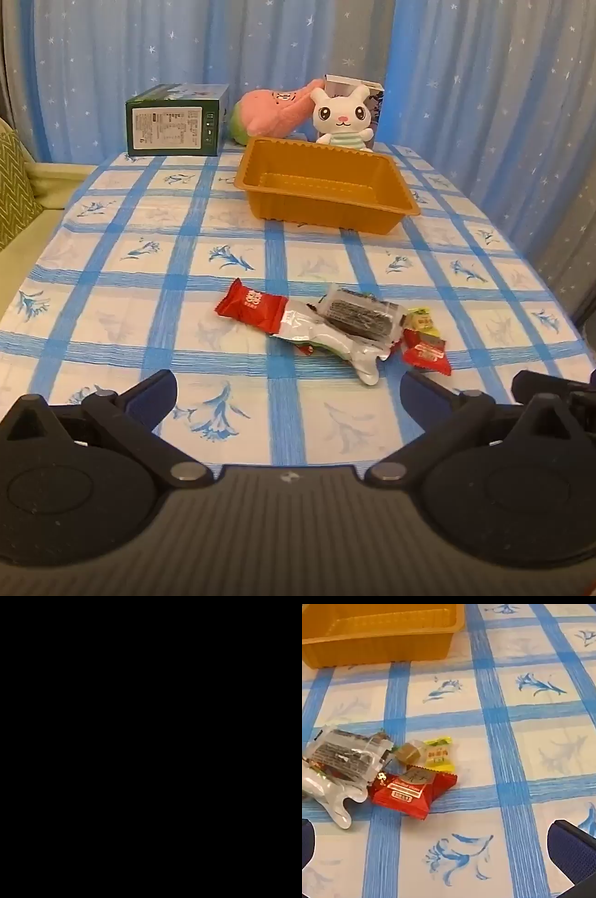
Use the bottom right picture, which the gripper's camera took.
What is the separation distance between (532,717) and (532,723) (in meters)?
0.010

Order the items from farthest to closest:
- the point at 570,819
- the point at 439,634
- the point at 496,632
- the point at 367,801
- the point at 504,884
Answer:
the point at 496,632 > the point at 439,634 > the point at 367,801 > the point at 570,819 > the point at 504,884

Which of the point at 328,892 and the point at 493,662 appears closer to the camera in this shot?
the point at 328,892

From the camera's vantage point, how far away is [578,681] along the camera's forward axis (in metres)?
0.443

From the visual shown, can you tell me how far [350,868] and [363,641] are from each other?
1.026ft

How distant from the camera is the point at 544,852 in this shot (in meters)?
0.284

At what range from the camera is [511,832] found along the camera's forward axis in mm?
302

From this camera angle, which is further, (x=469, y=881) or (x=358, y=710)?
(x=358, y=710)

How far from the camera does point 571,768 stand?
0.344 m

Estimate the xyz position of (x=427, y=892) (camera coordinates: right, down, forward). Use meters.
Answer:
(-0.016, 0.113, 0.269)

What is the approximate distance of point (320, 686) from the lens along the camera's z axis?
0.492 metres

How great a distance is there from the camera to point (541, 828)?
0.301m

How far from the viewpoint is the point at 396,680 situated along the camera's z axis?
1.583ft

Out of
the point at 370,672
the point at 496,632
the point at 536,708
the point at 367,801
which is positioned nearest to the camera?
the point at 367,801

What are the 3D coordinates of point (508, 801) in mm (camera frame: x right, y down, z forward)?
(55, 47, 326)

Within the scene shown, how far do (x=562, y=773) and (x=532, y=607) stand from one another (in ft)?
1.273

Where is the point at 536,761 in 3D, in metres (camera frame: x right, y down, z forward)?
(0.089, 0.011, 0.356)

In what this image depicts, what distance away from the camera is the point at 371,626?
0.599m

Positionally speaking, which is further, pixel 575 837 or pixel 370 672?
pixel 370 672

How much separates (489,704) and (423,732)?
88 millimetres

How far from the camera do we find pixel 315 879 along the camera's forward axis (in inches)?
11.10

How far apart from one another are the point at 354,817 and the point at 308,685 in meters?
0.262

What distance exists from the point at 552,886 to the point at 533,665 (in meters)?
0.314
